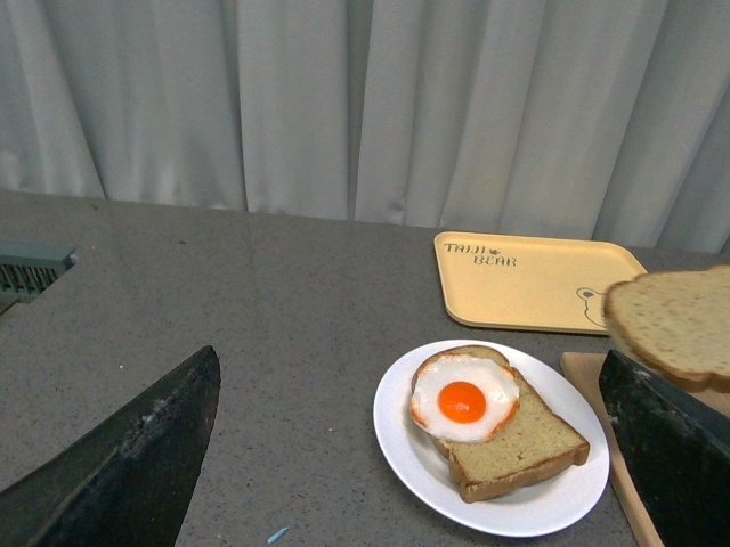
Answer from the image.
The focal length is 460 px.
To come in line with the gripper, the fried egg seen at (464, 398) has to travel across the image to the left.
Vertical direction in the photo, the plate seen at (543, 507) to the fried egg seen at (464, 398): up.
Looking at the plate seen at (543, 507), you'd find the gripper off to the left in this shot.
